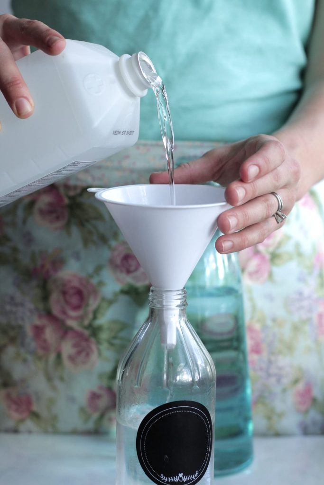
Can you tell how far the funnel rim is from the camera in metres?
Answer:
0.579
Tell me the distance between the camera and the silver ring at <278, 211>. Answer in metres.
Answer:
0.674
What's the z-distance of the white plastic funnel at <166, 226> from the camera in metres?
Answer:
0.595
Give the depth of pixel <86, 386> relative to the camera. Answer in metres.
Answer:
0.836
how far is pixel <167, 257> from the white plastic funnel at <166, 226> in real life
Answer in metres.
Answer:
0.030
